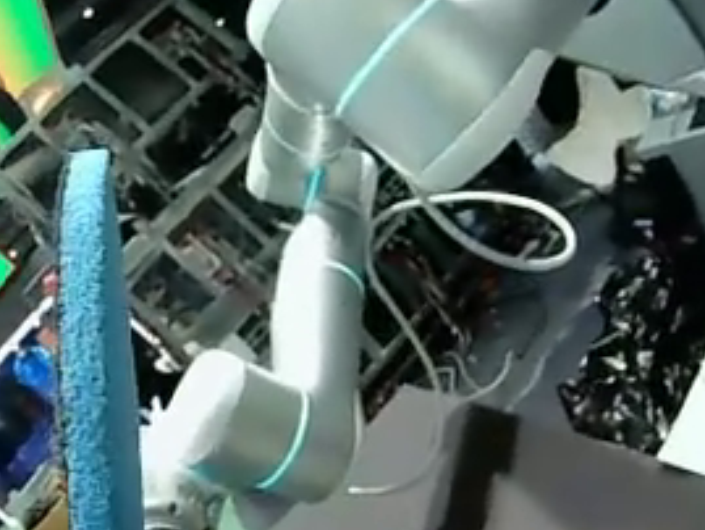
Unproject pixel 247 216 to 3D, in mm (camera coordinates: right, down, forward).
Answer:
(-451, -214, 2417)

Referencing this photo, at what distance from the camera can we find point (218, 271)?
2309 millimetres

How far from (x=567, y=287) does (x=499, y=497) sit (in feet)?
6.231

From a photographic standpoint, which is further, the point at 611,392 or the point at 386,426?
the point at 611,392

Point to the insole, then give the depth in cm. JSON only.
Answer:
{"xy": [98, 468], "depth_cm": 6.4}

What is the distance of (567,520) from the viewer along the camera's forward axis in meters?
0.532

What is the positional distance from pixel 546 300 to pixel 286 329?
214.9cm

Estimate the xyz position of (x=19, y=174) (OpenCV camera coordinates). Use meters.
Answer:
(-1.309, -0.426, 1.964)

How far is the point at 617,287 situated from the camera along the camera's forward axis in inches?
74.80

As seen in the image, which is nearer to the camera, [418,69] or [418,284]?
[418,69]

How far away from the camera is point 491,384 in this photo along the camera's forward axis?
2.236 metres

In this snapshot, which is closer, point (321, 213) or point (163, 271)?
point (321, 213)

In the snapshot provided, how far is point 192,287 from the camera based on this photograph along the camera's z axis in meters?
2.404

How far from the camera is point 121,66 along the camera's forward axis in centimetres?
217.9

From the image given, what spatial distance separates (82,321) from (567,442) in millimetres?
675

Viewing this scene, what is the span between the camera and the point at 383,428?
3.266ft

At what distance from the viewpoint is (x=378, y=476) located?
876 millimetres

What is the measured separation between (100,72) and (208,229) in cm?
84.4
